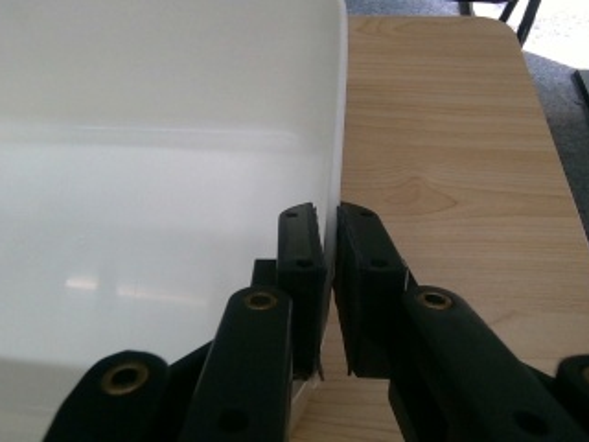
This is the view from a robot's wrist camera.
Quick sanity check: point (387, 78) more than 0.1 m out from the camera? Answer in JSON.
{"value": true}
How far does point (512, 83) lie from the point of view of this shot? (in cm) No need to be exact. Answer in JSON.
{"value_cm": 27}
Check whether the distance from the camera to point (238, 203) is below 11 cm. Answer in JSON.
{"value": false}
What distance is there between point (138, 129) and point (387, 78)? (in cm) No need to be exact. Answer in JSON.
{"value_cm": 17}
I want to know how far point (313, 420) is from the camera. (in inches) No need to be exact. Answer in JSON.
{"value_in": 6}
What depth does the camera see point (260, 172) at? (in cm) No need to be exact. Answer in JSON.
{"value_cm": 23}
